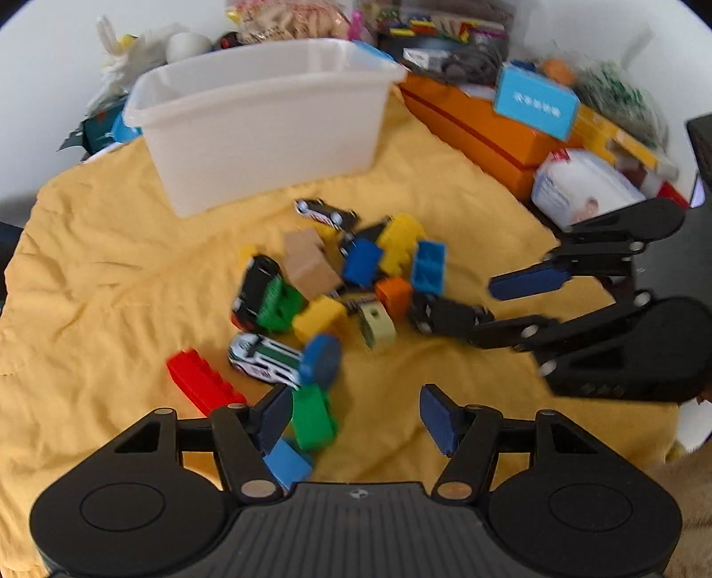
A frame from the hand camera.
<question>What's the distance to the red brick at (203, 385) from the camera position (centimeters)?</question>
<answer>18.3</answer>
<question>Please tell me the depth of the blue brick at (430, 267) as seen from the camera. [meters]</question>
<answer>0.249</answer>
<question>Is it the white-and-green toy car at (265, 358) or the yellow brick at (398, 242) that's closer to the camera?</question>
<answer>white-and-green toy car</answer>
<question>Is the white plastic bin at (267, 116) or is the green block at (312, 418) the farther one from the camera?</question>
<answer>white plastic bin</answer>
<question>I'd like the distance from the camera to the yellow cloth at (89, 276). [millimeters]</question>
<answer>246</answer>
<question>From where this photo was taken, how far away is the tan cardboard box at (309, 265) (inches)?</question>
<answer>9.1</answer>
